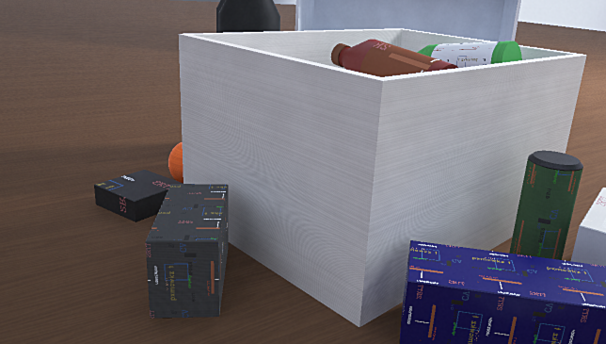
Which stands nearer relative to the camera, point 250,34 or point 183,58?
point 183,58

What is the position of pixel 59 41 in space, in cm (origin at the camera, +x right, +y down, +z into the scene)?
(-90.1, -48.3, 202.6)

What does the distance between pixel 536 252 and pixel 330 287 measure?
0.221 meters

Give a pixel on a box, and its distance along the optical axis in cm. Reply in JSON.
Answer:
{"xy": [188, 252], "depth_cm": 45.3}

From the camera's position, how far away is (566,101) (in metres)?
0.643

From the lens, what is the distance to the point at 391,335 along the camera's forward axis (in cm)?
46.1

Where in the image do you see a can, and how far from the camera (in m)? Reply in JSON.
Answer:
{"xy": [546, 204], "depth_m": 0.514}

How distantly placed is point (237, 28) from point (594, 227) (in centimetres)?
50.7

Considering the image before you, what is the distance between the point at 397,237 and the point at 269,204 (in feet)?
0.451

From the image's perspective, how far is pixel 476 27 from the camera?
6.321ft

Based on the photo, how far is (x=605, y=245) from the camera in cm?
48.5

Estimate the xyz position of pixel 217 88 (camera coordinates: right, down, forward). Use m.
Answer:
(-0.089, -0.088, 0.563)

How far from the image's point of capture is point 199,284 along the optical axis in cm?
46.5

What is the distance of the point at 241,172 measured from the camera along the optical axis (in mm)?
562

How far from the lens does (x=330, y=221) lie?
1.542 ft

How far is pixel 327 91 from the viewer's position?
440 mm
